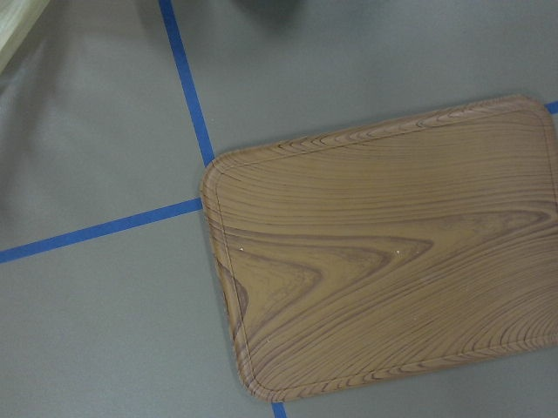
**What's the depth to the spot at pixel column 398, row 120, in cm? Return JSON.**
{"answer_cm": 34.0}

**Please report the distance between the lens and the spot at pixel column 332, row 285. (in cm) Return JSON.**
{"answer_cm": 34.0}

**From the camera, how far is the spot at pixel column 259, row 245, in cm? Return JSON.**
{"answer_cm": 33.9}

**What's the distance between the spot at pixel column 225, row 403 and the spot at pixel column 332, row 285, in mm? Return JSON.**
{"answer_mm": 140}

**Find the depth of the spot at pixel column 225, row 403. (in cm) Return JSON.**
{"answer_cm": 35.2}

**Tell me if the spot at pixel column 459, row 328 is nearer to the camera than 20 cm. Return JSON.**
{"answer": false}

